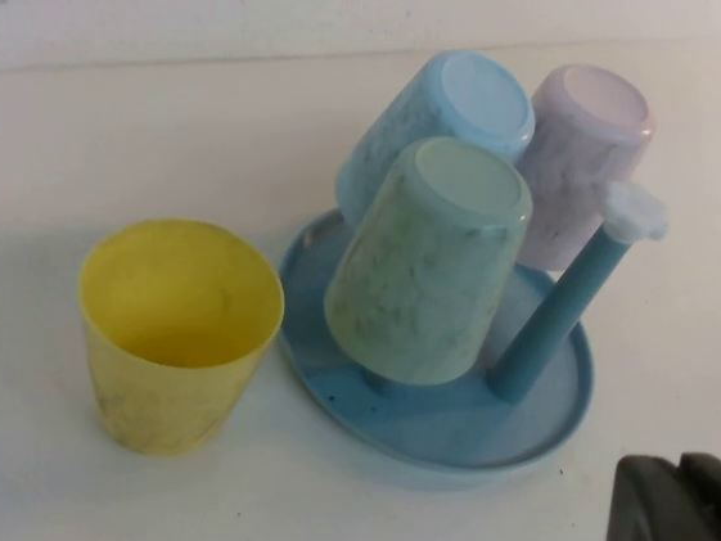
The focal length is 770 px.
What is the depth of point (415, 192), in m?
0.290
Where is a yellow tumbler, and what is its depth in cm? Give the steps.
Position in the image: (183, 301)
Opposite edges: (170, 220), (201, 443)
Size in pixels = √((201 − 170)² + (443 − 220)²) = 225 px
Real size ≈ 10.5 cm
Depth = focal length × real size / size in pixels = 770 × 10.5 / 225 = 35.9 cm
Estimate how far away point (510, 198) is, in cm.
29.8
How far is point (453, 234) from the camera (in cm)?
29.0
